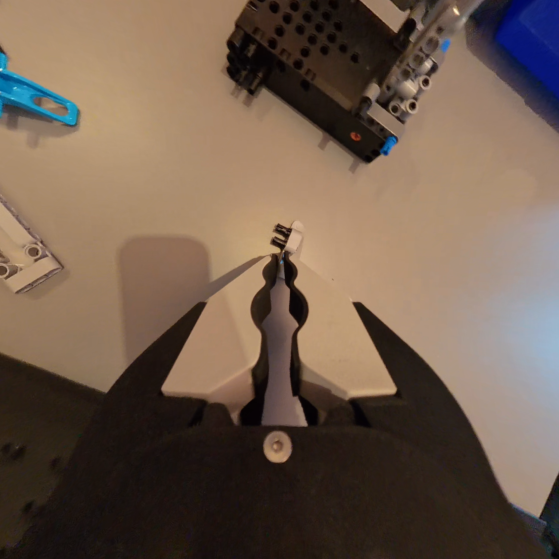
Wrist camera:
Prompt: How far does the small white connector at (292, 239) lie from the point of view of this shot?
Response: 150 mm

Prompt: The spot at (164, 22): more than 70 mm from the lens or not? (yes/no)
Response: yes

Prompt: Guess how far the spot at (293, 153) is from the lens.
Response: 155 mm

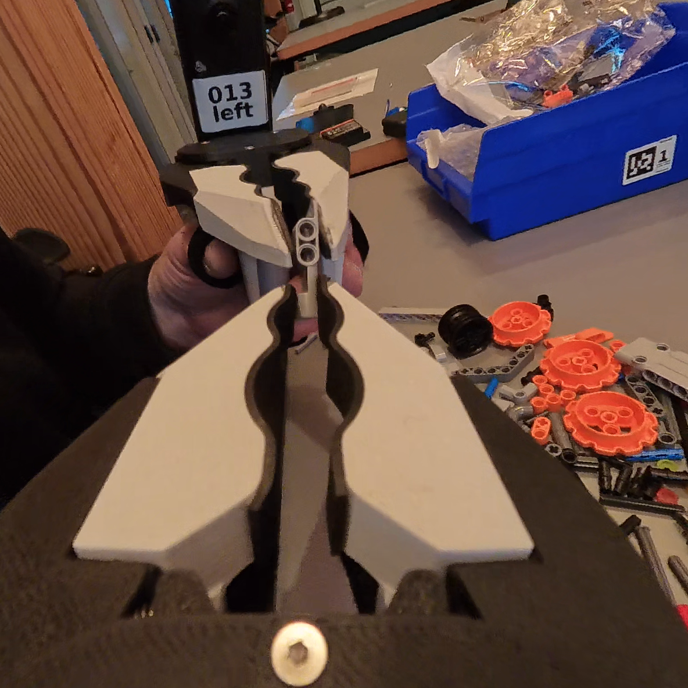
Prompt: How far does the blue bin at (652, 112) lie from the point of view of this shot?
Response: 380 mm

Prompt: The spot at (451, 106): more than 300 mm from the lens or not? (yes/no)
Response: yes

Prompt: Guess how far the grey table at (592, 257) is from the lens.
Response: 380 mm

